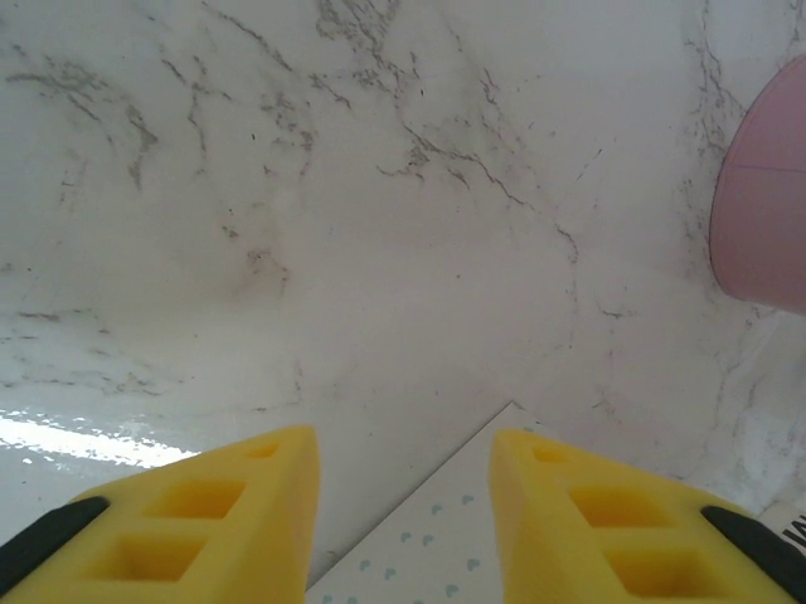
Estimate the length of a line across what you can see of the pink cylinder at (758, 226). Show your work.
Real size: about 8.2 cm
Endpoints: (758, 97), (758, 302)
Size in the image = 302 - 97 = 205 px
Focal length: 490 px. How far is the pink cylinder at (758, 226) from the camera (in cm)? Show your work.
Depth = focal length * real size / size in the image = 490 * 8.2 / 205 = 19.6 cm
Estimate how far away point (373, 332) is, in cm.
13.6
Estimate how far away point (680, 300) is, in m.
0.203
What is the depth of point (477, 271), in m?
0.147
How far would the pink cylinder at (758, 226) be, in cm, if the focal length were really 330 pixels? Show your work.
Depth = focal length * real size / size in the image = 330 * 8.2 / 205 = 13.2 cm
